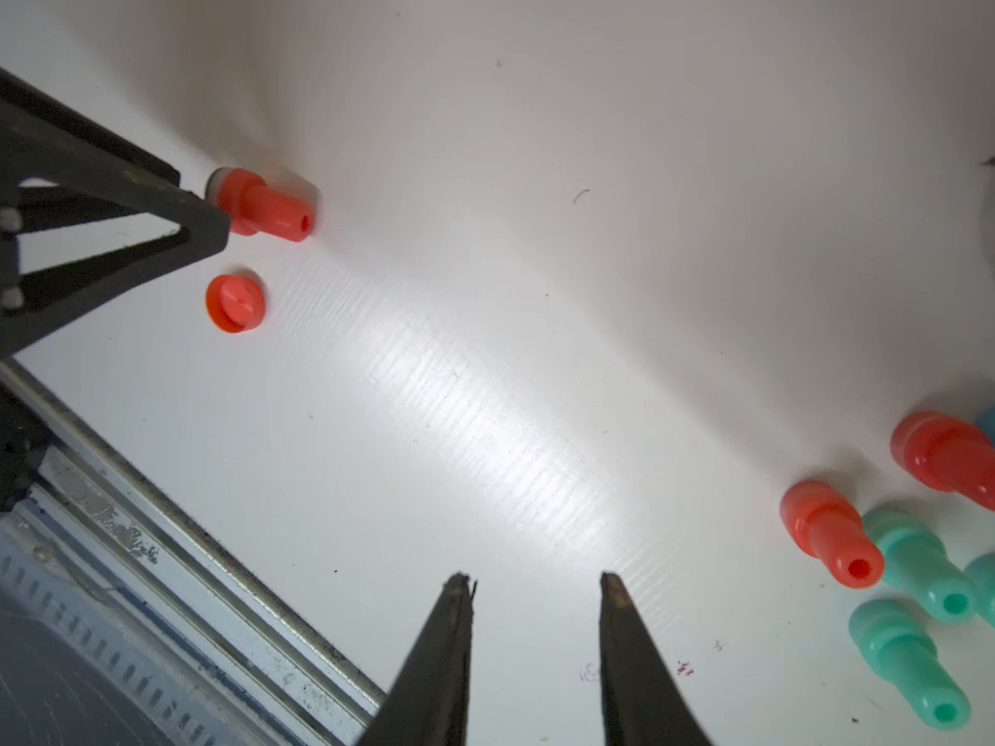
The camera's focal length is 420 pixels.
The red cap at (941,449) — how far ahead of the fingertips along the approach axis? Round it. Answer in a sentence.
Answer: It's 6 cm.
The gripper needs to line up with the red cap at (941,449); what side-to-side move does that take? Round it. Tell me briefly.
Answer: From here, 15 cm right.
